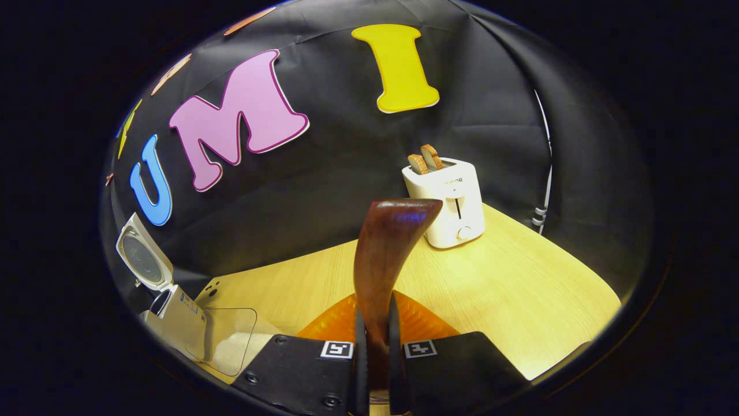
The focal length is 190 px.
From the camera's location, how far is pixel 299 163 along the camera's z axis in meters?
0.38

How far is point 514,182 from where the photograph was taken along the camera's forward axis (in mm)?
409

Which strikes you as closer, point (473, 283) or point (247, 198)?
point (473, 283)

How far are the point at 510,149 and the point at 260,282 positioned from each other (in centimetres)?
84.3

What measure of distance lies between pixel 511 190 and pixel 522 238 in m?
0.24

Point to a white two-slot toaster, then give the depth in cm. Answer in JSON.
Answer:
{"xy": [447, 200], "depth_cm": 28.4}

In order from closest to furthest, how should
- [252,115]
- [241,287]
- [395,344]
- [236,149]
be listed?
[395,344] < [252,115] < [236,149] < [241,287]

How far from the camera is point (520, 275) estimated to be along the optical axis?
0.20 meters

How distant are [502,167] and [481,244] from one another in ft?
0.91

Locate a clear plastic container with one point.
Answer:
(227, 340)

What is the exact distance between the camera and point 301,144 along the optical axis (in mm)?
358

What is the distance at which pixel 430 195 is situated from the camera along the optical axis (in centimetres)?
29.1

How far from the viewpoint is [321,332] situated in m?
0.08

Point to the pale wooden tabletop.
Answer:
[519, 288]

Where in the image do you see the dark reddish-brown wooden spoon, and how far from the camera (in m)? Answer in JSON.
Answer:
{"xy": [390, 248], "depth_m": 0.081}

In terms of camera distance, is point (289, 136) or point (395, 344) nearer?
point (395, 344)

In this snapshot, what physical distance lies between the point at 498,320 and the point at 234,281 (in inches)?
30.04

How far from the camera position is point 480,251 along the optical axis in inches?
11.56

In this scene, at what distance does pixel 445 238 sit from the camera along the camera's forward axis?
318 millimetres

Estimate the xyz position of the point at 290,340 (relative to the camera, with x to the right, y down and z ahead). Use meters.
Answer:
(-0.039, 0.069, 0.062)

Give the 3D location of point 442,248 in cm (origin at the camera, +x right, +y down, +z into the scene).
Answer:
(13.9, 7.5, 33.3)
